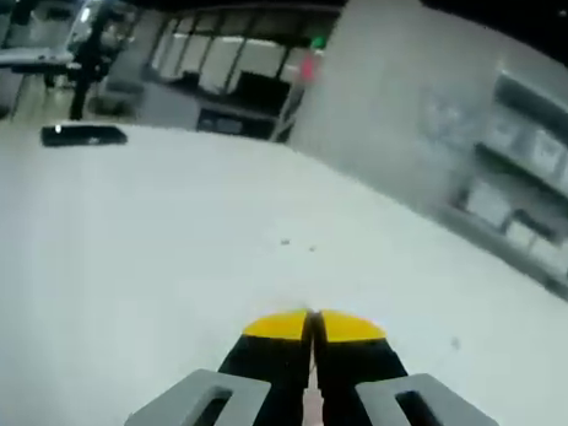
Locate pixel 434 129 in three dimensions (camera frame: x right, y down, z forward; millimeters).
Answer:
(1622, -879, 2347)

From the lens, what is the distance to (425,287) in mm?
320

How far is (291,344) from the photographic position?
0.082m

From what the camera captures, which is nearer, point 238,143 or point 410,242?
point 410,242

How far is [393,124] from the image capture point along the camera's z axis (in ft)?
8.294

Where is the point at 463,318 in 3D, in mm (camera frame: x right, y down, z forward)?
(236, 150, 267)

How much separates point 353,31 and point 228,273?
3.266 metres

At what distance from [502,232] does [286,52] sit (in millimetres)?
3790

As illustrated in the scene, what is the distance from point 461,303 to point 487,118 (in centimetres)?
237.8

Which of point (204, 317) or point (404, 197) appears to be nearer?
point (204, 317)

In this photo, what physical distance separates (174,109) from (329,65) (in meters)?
1.860

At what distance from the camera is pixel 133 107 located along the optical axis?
226.0 centimetres

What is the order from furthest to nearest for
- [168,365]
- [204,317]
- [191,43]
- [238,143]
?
[191,43], [238,143], [204,317], [168,365]

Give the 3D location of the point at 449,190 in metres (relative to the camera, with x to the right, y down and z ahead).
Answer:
(1.729, -0.201, 2.314)

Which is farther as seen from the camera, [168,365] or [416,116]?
[416,116]

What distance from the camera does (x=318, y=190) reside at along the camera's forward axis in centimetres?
57.9

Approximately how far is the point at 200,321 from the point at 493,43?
3.521 m

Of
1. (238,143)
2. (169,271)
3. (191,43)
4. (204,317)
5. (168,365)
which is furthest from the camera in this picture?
(191,43)

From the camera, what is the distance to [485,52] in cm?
184.0

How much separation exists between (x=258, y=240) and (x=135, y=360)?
199mm

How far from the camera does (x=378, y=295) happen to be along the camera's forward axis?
27.3cm

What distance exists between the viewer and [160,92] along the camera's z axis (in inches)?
79.31

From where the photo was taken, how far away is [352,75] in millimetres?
2602
